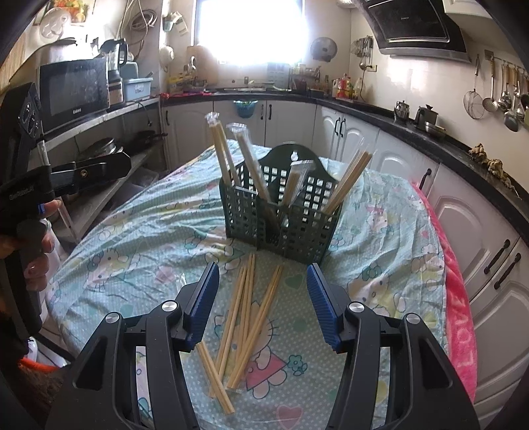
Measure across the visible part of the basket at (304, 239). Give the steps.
Real size: about 17.2 cm
Opposite edges: (263, 249), (297, 144)
Size in pixels = sqrt((297 - 263)^2 + (249 - 144)^2) = 110 px
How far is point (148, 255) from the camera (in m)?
0.307
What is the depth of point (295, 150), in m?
0.290
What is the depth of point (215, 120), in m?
0.243
